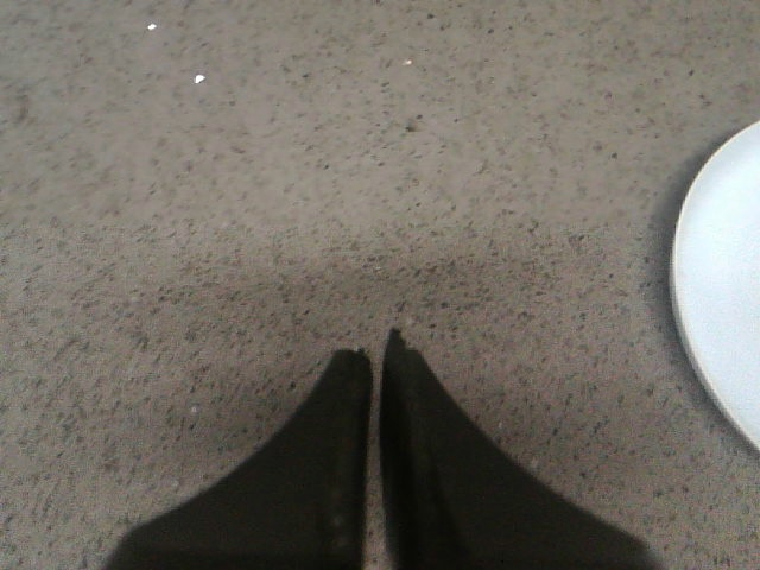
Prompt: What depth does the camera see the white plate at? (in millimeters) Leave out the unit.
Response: 261

